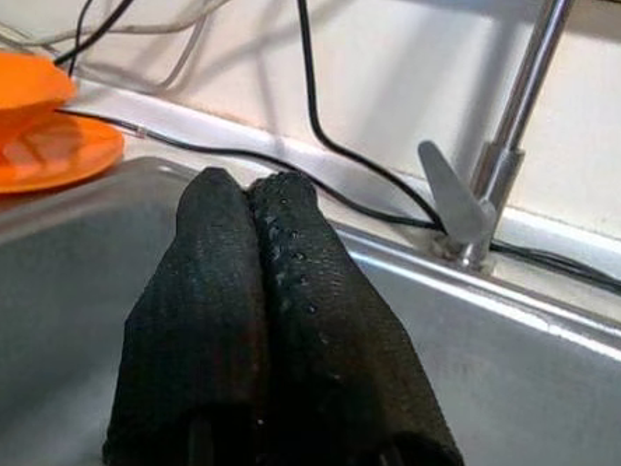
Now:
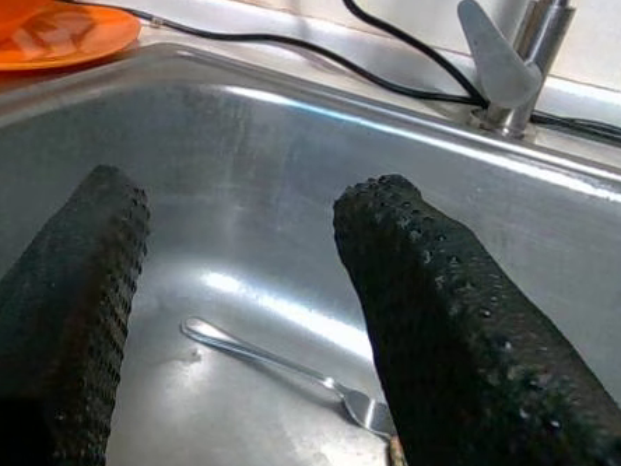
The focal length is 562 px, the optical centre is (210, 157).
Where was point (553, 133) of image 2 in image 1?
[511, 263]
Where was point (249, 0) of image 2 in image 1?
[230, 117]
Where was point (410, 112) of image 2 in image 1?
[378, 240]
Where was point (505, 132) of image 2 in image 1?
[465, 263]
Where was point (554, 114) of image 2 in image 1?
[512, 243]
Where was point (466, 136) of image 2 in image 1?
[429, 267]
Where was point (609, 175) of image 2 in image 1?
[561, 312]
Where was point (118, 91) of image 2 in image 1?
[97, 211]
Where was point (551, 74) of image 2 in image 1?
[509, 206]
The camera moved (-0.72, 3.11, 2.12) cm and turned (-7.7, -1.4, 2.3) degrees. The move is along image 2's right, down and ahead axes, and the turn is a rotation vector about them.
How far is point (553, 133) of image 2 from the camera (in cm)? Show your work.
Match in image 1: (511, 263)
Lens distortion: small
With the camera's turn undone = (511, 263) rotated by (7.7, 1.4, -2.3) degrees = (527, 175)
Parallax in y = 175 - 133 = 42 px
Pixels from centre = 175 - 157 = 18 px
Depth = (focal length * move down - pixels from centre * move ahead) / parallax = (562 * 3.11 - 18 * 2.12) / 42 = (1747.82 - 38.16) / 42 = 1709.66 / 42 = 40.7 cm
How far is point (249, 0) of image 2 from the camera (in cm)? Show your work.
Match in image 1: (230, 117)
Lens distortion: small
With the camera's turn undone = (230, 117) rotated by (7.7, 1.4, -2.3) degrees = (241, 39)
Parallax in y = 39 - 0 = 39 px
Pixels from centre = 39 - 157 = -118 px
Depth = (focal length * move down - pixels from centre * move ahead) / parallax = (562 * 3.11 - (-118) * 2.12) / 39 = (1747.82 - (-250.16)) / 39 = 1997.98 / 39 = 51.2 cm
